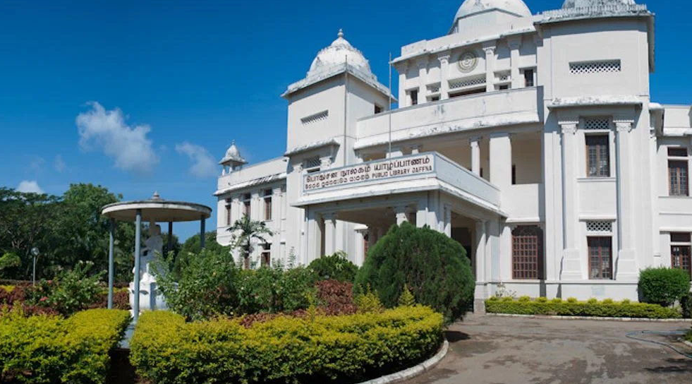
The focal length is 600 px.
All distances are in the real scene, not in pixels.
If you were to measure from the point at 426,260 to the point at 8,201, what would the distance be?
3732cm

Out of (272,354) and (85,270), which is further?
(85,270)

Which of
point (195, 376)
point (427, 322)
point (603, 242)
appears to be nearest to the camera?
point (195, 376)

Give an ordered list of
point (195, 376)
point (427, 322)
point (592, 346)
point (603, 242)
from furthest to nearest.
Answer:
1. point (603, 242)
2. point (592, 346)
3. point (427, 322)
4. point (195, 376)

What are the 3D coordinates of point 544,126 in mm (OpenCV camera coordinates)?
(7329, -2431, 22564)

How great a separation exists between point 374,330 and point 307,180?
1285 centimetres

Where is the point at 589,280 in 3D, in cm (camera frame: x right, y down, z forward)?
(838, 306, 2087)

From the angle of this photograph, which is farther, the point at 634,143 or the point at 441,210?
the point at 634,143

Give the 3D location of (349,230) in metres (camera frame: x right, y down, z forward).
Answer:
(0.15, 1.66, 25.88)

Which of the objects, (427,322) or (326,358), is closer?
(326,358)

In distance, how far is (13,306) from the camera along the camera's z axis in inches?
382

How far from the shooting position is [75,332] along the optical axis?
7564 millimetres

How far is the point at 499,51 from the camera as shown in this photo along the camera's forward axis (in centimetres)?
2836

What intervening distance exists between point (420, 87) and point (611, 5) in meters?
10.3

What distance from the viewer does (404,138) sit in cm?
2497

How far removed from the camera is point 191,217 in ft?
49.5

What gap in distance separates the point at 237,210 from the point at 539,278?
68.2ft

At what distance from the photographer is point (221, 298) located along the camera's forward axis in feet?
32.3

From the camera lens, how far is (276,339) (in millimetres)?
7651

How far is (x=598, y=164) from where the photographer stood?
21997mm

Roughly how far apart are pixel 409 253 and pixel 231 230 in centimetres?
2152

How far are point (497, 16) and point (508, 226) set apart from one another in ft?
38.8

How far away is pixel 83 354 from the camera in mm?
7307
